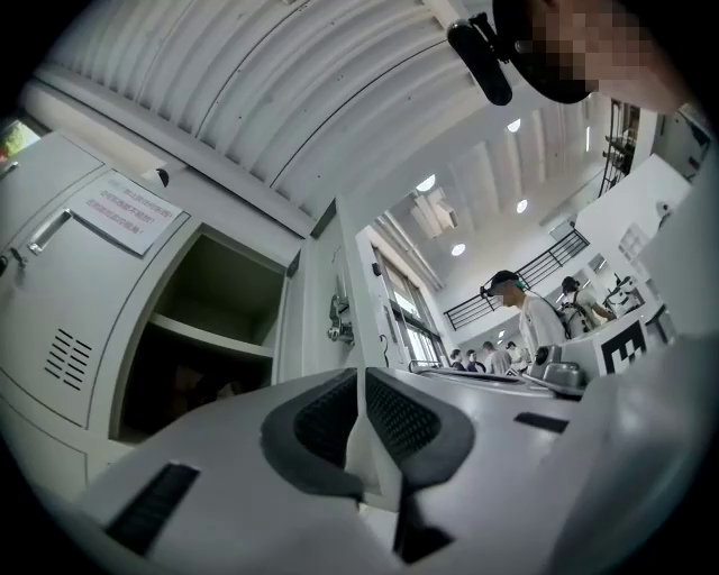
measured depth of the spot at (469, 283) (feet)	16.3
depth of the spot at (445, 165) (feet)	3.1
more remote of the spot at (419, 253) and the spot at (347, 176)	spot at (419, 253)
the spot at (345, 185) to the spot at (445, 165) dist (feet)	2.5
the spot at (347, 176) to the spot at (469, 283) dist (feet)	17.3
